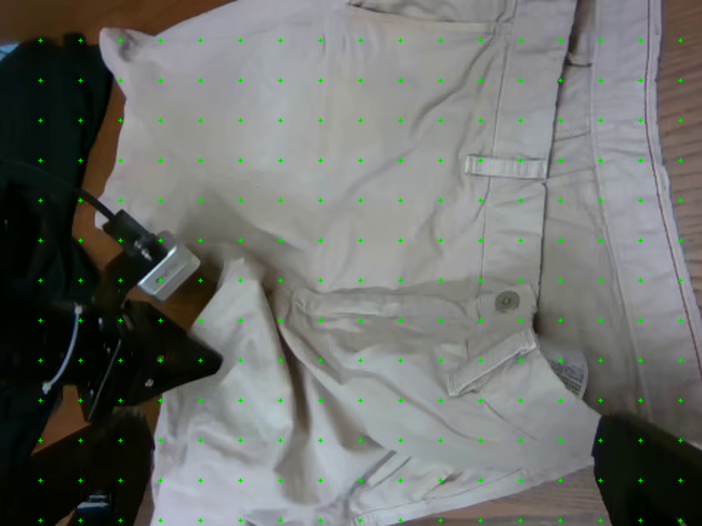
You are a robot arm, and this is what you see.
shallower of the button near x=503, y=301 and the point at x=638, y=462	The point at x=638, y=462
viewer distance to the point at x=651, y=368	28.3 cm
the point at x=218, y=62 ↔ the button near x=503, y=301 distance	39.0 cm
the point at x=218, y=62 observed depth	50.8 cm
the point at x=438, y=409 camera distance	26.7 cm
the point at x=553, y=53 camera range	33.4 cm
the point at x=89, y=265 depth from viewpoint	57.7 cm
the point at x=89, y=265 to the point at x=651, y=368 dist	58.1 cm
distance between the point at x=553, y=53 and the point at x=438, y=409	26.3 cm
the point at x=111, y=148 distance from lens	58.8 cm
